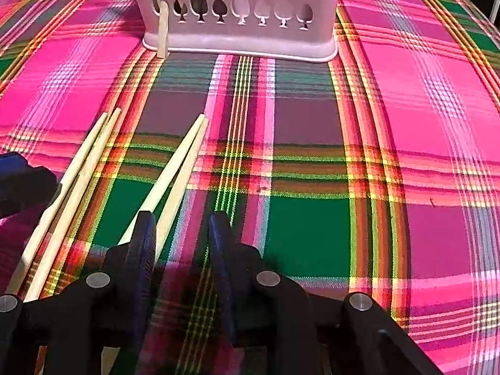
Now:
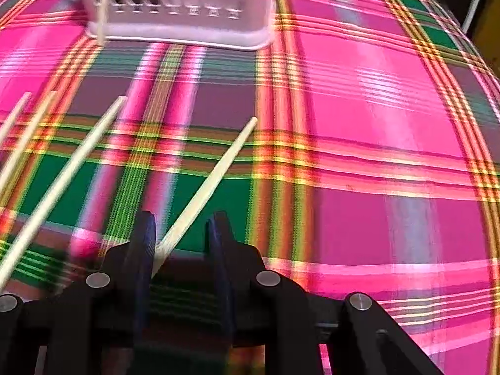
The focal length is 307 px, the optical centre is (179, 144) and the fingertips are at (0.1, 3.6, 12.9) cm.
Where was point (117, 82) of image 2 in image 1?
[190, 97]
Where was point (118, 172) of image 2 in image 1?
[206, 196]
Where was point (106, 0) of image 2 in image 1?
[167, 9]
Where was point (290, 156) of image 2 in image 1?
[376, 173]
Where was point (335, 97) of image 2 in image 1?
[407, 109]
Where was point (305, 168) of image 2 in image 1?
[392, 184]
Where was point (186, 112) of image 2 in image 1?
[268, 129]
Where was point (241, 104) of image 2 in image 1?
[323, 119]
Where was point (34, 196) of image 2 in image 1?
[112, 227]
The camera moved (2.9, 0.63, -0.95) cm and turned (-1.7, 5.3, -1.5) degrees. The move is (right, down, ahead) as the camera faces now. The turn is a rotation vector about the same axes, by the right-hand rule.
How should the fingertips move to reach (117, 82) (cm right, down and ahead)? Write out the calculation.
Same point in image 1: (190, 97)
Lens distortion: small
With the camera's turn undone = (190, 97) rotated by (1.7, -5.3, 1.5) degrees = (163, 88)
Parallax in x = 163 - 117 = 46 px
Pixels from centre = 163 - 179 = -16 px
Depth = (focal length * move right - pixels from centre * move ahead) / parallax = (307 * 2.9 - (-16) * (-0.95)) / 46 = (890.3 - 15.2) / 46 = 875.1 / 46 = 19.0 cm
Right of the camera ~ -3.9 cm
Down from the camera ~ -4.0 cm
From the fingertips = (right, down, depth) - fingertips = (-3.9, -4.0, 19.0) - (0.1, 3.6, 12.9) = (-4.0, -7.6, 6.1) cm
Is that point where the fingertips would close? no
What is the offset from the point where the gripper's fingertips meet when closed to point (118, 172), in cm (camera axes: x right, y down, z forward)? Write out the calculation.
Same point in image 1: (206, 196)
Lens distortion: small
With the camera's turn undone = (206, 196) rotated by (1.7, -5.3, 1.5) degrees = (176, 187)
Parallax in x = 176 - 118 = 58 px
Pixels from centre = 176 - 179 = -3 px
Depth = (focal length * move right - pixels from centre * move ahead) / parallax = (307 * 2.9 - (-3) * (-0.95)) / 58 = (890.3 - 2.85) / 58 = 887.45 / 58 = 15.3 cm
Right of the camera = (x - centre x) * depth / focal length = (118 - 179) * 15.3 / 307 = -3.0 cm
Down from the camera = (y - centre y) * depth / focal length = (172 - 144) * 15.3 / 307 = 1.4 cm
From the fingertips = (right, down, depth) - fingertips = (-3.0, 1.4, 15.3) - (0.1, 3.6, 12.9) = (-3.1, -2.2, 2.4) cm
Is that point where the fingertips would close? no
